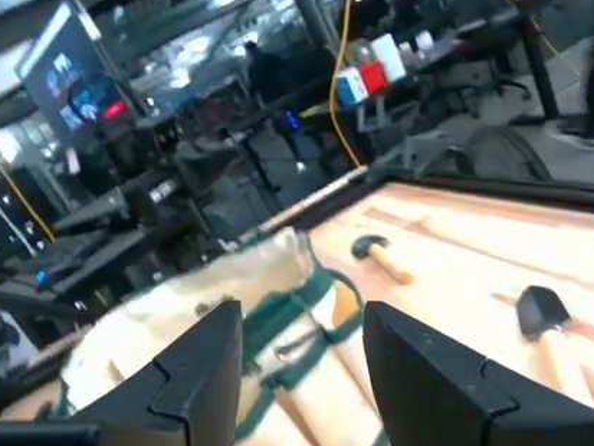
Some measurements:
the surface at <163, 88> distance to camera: 165.4 in.
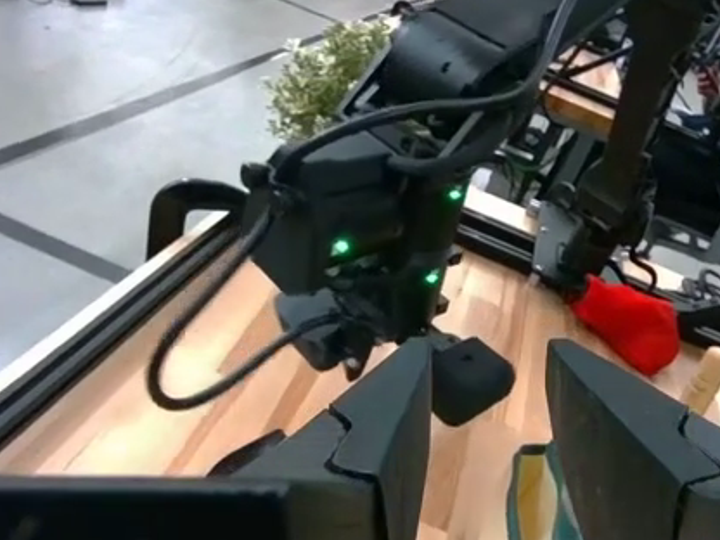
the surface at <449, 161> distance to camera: 11.1 in.
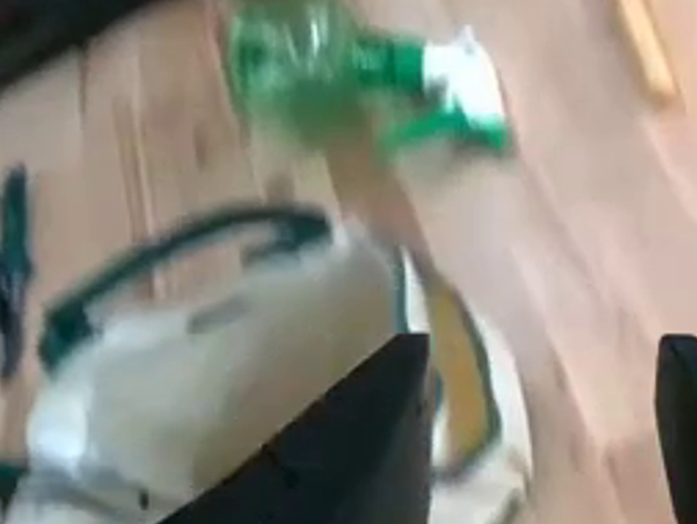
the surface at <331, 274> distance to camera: 14.5 in.
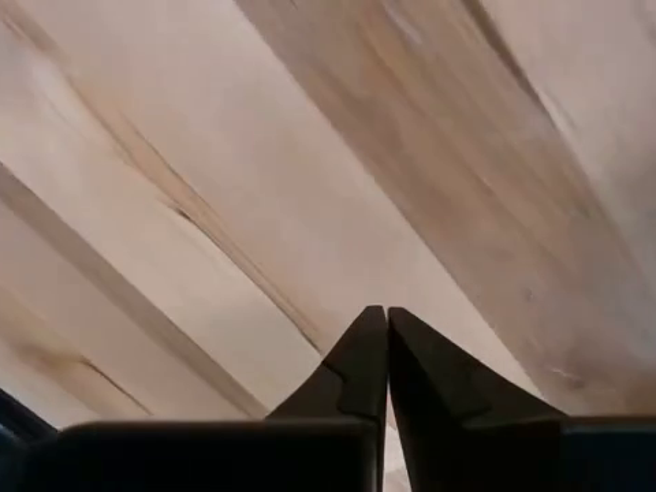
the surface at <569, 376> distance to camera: 5.7 in.
